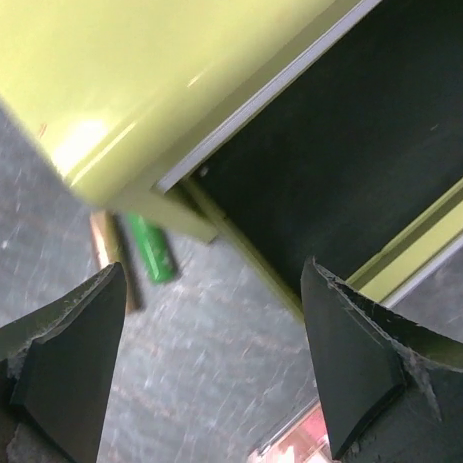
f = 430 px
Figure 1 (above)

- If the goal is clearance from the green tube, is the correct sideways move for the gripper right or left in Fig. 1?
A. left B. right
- B.
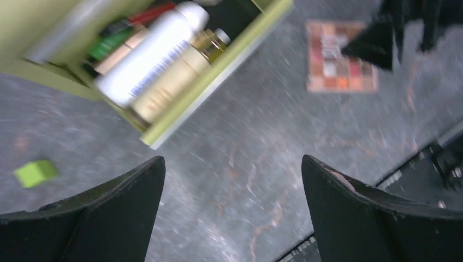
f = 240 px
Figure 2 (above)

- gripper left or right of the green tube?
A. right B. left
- A.
